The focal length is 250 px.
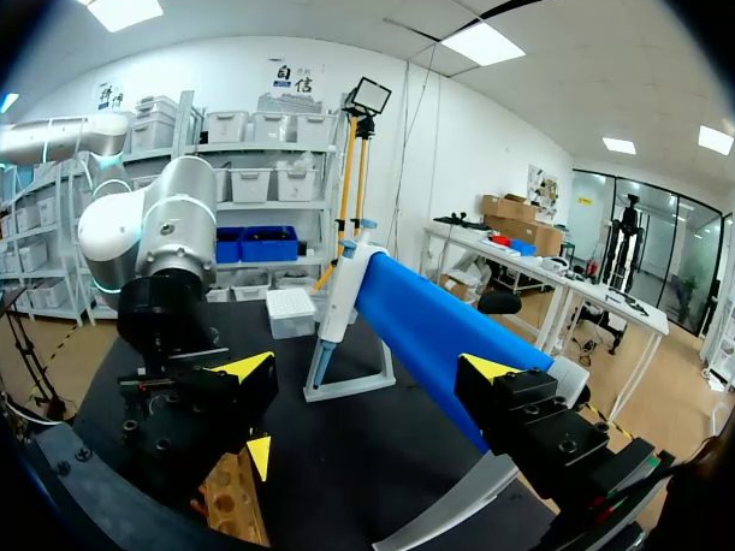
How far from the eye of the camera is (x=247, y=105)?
1682 millimetres

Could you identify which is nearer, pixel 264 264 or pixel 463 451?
pixel 463 451

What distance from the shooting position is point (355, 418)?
0.36 m

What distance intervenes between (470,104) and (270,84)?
2.40 meters

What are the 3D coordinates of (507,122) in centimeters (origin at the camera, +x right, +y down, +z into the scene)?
(203.5, -221.6, 278.5)

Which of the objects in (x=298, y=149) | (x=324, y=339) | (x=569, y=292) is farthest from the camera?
(x=298, y=149)

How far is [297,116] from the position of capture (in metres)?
1.49

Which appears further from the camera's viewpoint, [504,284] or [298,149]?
[504,284]

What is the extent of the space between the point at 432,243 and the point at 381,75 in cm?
199.5

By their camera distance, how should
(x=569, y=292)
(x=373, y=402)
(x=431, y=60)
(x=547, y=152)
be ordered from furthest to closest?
(x=547, y=152) → (x=431, y=60) → (x=569, y=292) → (x=373, y=402)

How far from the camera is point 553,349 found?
5.732 ft

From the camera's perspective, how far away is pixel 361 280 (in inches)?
11.00

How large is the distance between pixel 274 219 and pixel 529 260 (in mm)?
2150

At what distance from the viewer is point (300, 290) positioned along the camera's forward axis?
641mm

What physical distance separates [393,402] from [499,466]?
1.072 ft

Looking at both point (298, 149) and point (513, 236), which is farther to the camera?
point (513, 236)

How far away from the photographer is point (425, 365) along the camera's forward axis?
0.17m

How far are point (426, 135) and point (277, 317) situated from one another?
8.749 ft

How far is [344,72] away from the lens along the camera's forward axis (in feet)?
6.17

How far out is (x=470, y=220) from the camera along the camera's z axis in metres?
3.07

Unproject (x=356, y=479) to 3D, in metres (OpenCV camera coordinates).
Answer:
(-0.014, 0.267, 0.253)

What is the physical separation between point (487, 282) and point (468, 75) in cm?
253.6

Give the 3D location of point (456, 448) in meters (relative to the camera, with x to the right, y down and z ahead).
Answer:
(0.134, 0.262, 0.302)
